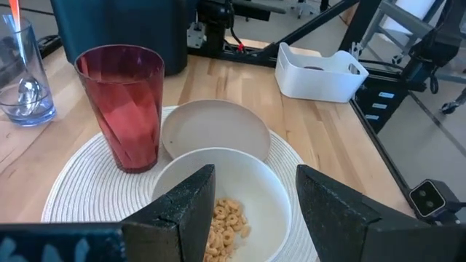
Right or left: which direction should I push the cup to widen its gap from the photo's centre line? left
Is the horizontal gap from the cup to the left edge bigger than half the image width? no
